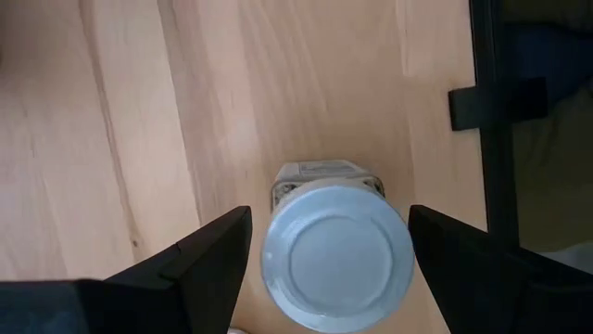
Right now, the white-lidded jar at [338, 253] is 2.5 cm from the gripper tips.
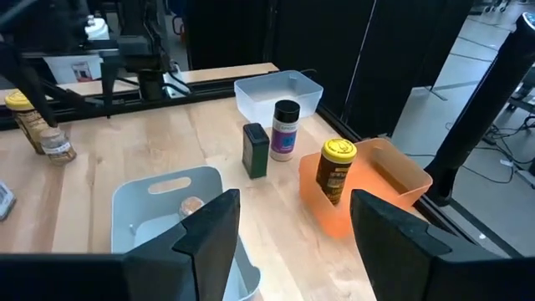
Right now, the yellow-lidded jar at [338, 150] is 29.5 cm from the gripper tips.
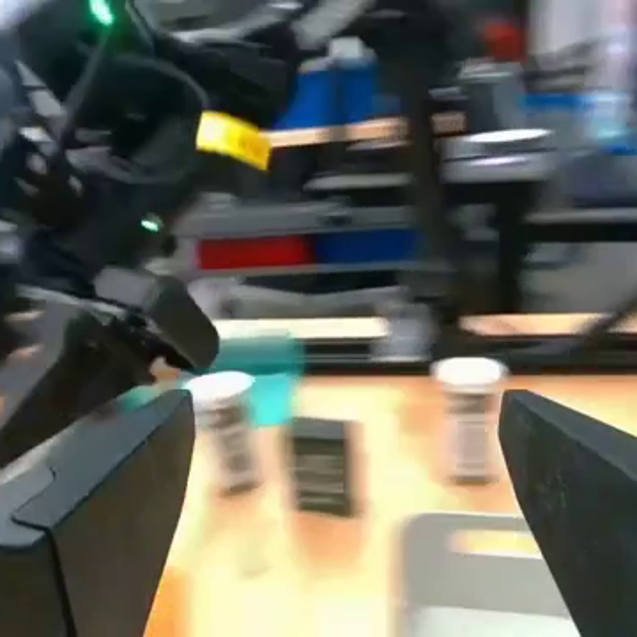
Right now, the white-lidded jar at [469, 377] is 39.5 cm from the gripper tips.
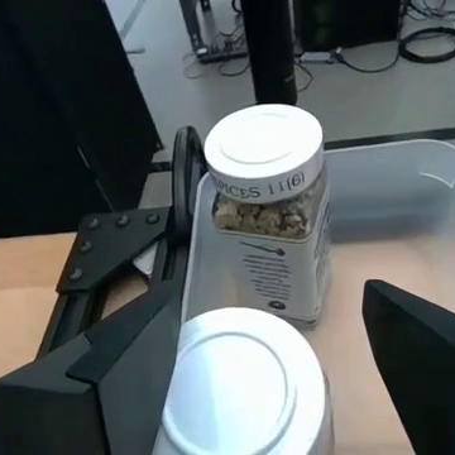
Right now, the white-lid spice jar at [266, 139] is 6.6 cm from the gripper tips.
